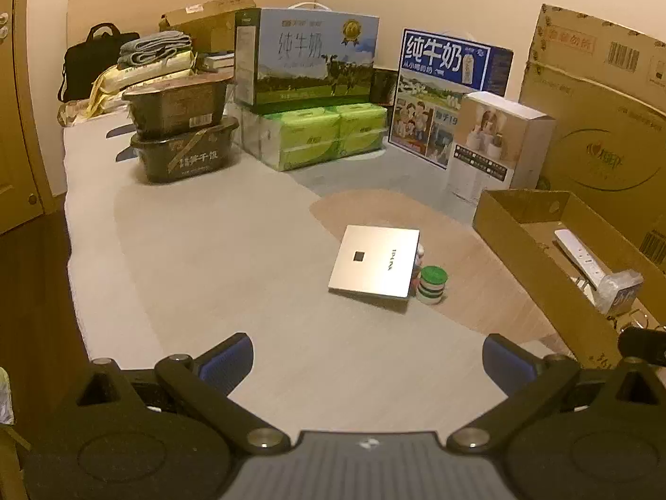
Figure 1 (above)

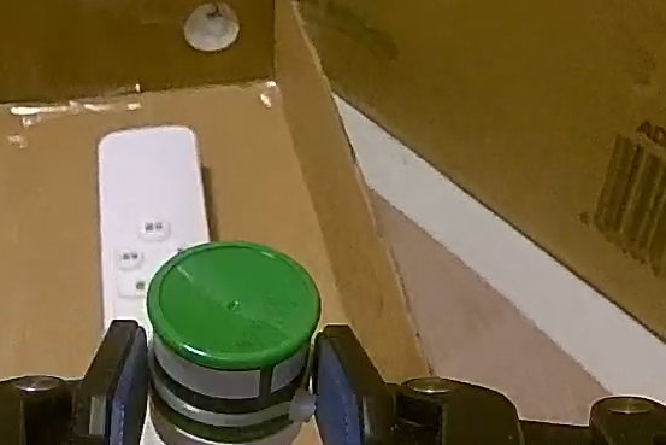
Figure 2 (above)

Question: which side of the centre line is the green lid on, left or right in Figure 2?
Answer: left

